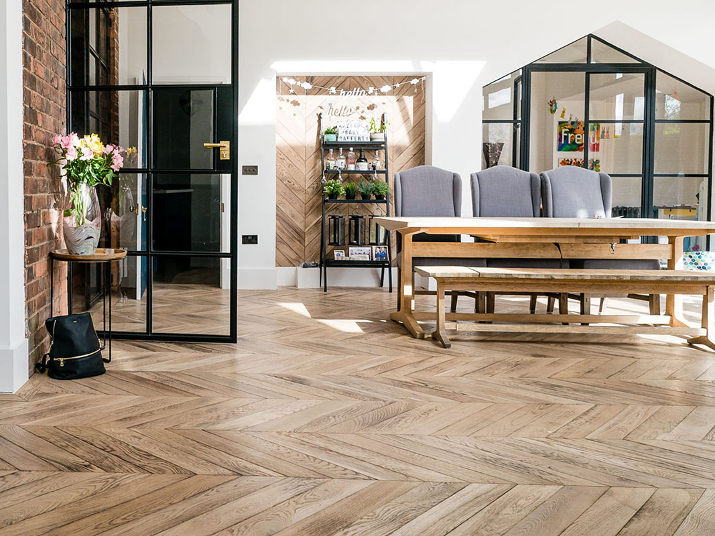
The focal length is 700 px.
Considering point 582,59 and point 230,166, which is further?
point 582,59

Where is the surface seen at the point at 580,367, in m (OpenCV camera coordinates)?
(1.15, 0.51, 3.55)

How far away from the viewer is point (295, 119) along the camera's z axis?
7.31 meters

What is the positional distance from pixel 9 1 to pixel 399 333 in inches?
110

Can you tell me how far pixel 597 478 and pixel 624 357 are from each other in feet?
6.32

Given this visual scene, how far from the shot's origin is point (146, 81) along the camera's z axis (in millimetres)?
3895

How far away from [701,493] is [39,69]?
324 cm

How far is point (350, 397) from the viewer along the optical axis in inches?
116

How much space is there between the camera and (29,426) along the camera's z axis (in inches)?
99.2

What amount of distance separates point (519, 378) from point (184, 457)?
1.71 metres

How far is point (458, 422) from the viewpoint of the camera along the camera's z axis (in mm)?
2611

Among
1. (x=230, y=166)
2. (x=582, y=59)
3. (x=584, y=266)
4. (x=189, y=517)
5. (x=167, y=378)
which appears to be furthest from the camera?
(x=582, y=59)

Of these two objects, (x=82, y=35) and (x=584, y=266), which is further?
(x=584, y=266)

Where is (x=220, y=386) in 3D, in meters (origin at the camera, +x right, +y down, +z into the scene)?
(-0.60, 0.53, 3.10)

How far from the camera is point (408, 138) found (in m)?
7.36

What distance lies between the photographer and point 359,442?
7.82 feet

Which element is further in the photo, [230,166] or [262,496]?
[230,166]

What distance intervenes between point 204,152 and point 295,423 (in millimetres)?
1943

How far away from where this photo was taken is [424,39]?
275 inches

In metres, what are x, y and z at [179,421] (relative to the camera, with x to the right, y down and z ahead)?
(-0.66, 0.57, 2.59)

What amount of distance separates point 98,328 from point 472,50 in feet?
15.3

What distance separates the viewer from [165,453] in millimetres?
2259

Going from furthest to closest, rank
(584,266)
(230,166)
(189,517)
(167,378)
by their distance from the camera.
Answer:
(584,266)
(230,166)
(167,378)
(189,517)
